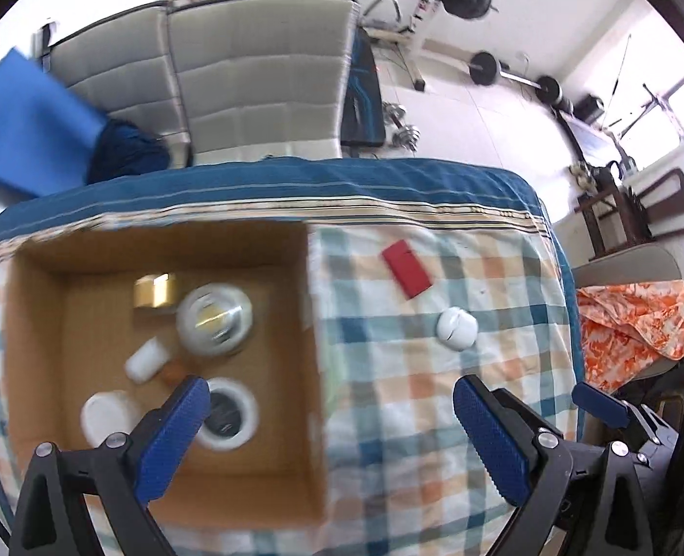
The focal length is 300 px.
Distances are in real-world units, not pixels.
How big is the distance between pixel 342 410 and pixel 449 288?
198 mm

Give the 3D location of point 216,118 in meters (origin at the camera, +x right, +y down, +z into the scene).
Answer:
(-0.299, -0.393, 0.607)

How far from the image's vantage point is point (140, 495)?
4.8 cm

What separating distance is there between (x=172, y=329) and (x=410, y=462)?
31.3 cm

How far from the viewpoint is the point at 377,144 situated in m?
1.20

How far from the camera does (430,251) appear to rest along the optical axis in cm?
36.9

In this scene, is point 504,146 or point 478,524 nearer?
point 478,524

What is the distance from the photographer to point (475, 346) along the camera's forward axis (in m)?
0.35

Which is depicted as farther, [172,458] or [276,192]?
[276,192]

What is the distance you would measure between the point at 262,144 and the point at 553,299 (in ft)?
2.47

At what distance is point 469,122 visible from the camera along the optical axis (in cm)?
152.1

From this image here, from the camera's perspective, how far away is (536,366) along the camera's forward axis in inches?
14.13

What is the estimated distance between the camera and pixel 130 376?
0.854ft

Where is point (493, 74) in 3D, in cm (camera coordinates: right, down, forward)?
(105.8, -140.8, 151.0)

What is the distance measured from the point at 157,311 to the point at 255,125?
574mm

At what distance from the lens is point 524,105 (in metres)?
1.77
